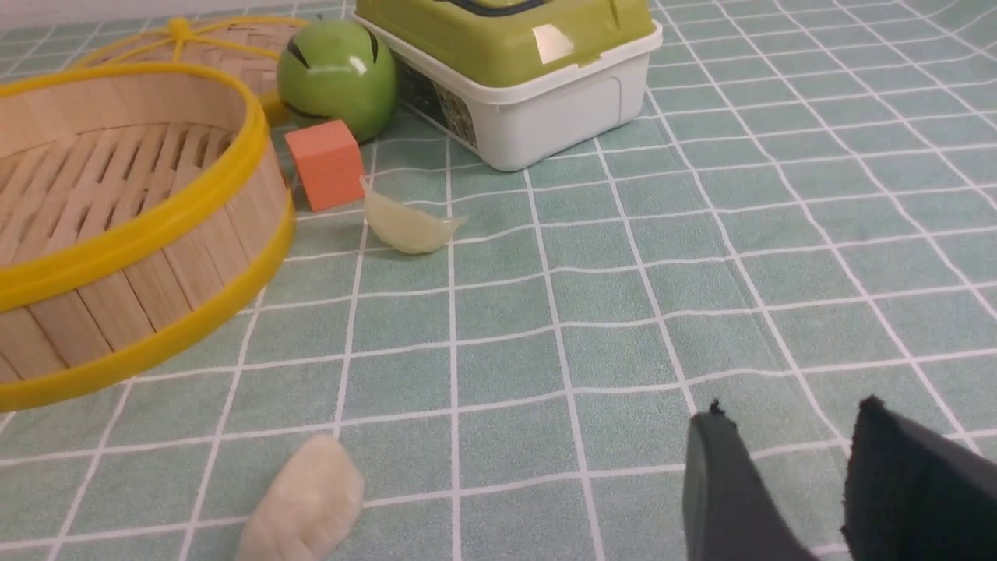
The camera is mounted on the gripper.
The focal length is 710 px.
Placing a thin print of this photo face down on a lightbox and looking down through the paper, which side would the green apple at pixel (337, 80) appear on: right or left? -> Right.
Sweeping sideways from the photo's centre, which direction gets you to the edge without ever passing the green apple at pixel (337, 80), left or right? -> Right.
